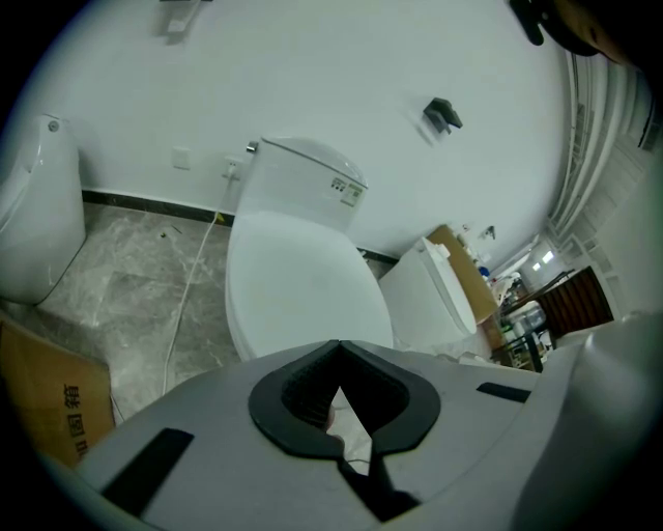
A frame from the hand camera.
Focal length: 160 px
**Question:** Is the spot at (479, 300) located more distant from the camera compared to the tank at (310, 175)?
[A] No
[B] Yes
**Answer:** B

